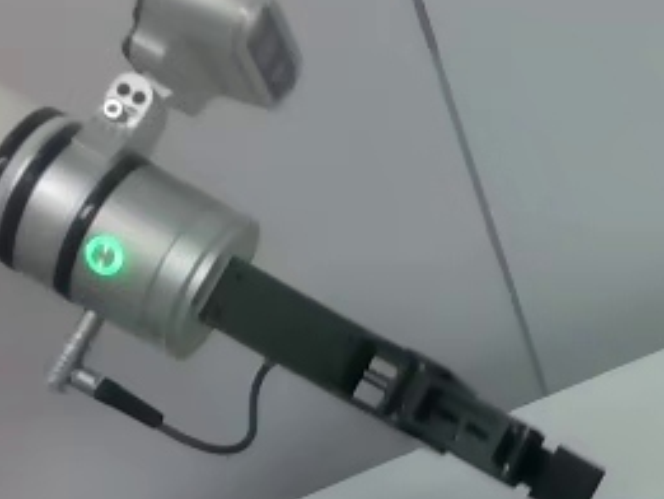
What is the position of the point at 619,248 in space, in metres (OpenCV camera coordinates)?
(0.154, -0.001, 0.818)

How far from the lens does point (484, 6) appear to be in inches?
30.46

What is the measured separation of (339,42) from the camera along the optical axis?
0.77 metres

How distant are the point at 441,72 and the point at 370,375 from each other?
30.8 centimetres

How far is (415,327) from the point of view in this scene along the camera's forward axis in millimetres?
817

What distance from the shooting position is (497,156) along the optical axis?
79.7 cm

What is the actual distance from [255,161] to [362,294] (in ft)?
0.29

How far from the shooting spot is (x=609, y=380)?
76.0 cm

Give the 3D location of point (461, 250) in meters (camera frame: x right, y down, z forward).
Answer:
(0.068, 0.000, 0.808)

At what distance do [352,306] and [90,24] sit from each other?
0.19 m

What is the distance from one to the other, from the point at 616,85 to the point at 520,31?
5.9 centimetres

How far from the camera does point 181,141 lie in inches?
30.45

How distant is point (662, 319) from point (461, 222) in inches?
5.05

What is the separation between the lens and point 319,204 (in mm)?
792

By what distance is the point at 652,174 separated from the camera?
31.83 inches

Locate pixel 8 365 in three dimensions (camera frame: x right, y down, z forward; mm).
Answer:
(-156, 57, 779)

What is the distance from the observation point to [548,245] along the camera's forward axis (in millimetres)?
813

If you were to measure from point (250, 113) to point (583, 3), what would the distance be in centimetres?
17.6
